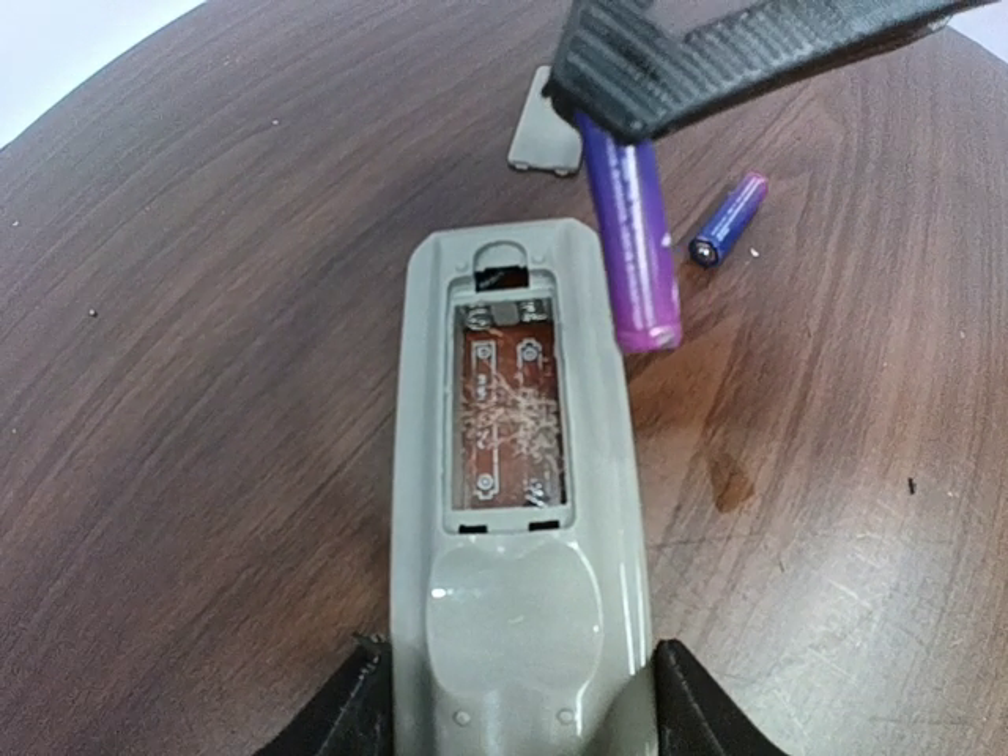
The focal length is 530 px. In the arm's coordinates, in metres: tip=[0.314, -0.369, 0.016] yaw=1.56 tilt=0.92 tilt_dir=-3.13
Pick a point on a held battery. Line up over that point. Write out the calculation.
Held battery: pixel (633, 237)
Spot straight below the gripper: (523, 667)
Offset right in the picture ~ 0.015 m
Offset up in the picture ~ 0.054 m
Picture right, in the arm's axes = (cos(yaw), sin(yaw)) = (cos(1.56), sin(1.56)) = (0.011, 1.000)
Picture up, in the arm's axes = (-sin(yaw), cos(yaw)) = (-1.000, 0.011)
Move = offset right * picture right + offset up * picture up = 0.015 * (0.011, 1.000) + 0.054 * (-1.000, 0.011) = (-0.054, 0.016) m
Goal = tip + move = (0.314, -0.369) + (-0.054, 0.016) = (0.260, -0.353) m
Length of the move = sqrt((-0.054)**2 + 0.016**2) = 0.056 m
Already lined up (within 0.02 m)? 0.056 >= 0.02, so no
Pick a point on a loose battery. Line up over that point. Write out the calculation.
Loose battery: pixel (728, 218)
Spot straight below the gripper: (523, 667)
Offset right in the picture ~ 0.061 m
Offset up in the picture ~ 0.118 m
Picture right, in the arm's axes = (cos(yaw), sin(yaw)) = (cos(1.56), sin(1.56)) = (0.011, 1.000)
Picture up, in the arm's axes = (-sin(yaw), cos(yaw)) = (-1.000, 0.011)
Move = offset right * picture right + offset up * picture up = 0.061 * (0.011, 1.000) + 0.118 * (-1.000, 0.011) = (-0.117, 0.062) m
Goal = tip + move = (0.314, -0.369) + (-0.117, 0.062) = (0.197, -0.307) m
Length of the move = sqrt((-0.117)**2 + 0.062**2) = 0.132 m
Already lined up (within 0.02 m)? 0.132 >= 0.02, so no
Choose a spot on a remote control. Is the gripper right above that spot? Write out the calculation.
Remote control: pixel (512, 474)
Spot straight below the gripper: (523, 667)
Offset right in the picture ~ -0.002 m
Offset up in the picture ~ 0.037 m
Picture right, in the arm's axes = (cos(yaw), sin(yaw)) = (cos(1.56), sin(1.56)) = (0.011, 1.000)
Picture up, in the arm's axes = (-sin(yaw), cos(yaw)) = (-1.000, 0.011)
Move = offset right * picture right + offset up * picture up = -0.002 * (0.011, 1.000) + 0.037 * (-1.000, 0.011) = (-0.037, -0.002) m
Goal = tip + move = (0.314, -0.369) + (-0.037, -0.002) = (0.277, -0.371) m
Length of the move = sqrt((-0.037)**2 + (-0.002)**2) = 0.037 m
Lined up (within 0.02 m)? 0.037 >= 0.02, so no
